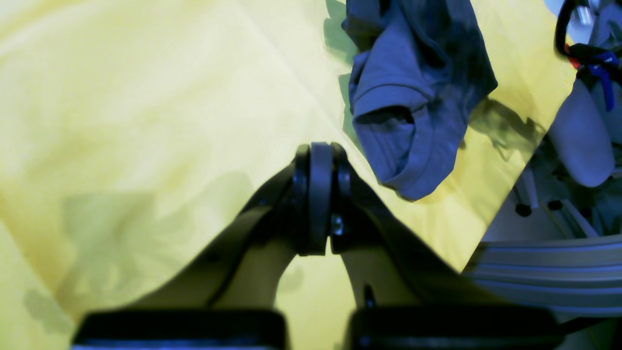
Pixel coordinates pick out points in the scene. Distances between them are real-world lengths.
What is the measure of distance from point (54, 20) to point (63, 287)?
17.9 cm

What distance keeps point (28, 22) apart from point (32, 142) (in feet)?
0.285

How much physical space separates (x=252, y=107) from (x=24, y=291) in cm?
17.9

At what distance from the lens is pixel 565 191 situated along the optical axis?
144.5cm

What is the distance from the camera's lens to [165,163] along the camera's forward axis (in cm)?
18.3

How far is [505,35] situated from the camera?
39.5 cm

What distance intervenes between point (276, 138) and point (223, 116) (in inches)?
1.74

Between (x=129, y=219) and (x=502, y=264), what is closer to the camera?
(x=129, y=219)

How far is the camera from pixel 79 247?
0.513 feet

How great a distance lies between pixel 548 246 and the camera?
28.9cm

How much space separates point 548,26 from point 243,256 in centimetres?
64.4

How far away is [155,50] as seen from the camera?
0.651 feet

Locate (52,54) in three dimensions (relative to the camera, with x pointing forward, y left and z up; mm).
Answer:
(174, 177, 83)

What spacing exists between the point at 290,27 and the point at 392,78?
0.109 m

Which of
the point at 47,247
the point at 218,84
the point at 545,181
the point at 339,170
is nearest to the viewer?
the point at 339,170

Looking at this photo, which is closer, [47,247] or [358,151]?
[47,247]

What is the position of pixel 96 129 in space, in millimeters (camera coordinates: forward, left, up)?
(173, 145, 32)

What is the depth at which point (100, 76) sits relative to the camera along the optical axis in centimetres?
18.1

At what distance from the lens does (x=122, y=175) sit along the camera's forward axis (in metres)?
0.172

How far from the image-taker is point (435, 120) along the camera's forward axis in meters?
0.267

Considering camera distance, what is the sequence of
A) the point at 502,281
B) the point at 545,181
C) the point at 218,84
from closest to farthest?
the point at 218,84, the point at 502,281, the point at 545,181

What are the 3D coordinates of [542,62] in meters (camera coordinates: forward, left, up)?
(0.419, -0.364, 0.185)

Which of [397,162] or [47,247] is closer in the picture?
[47,247]
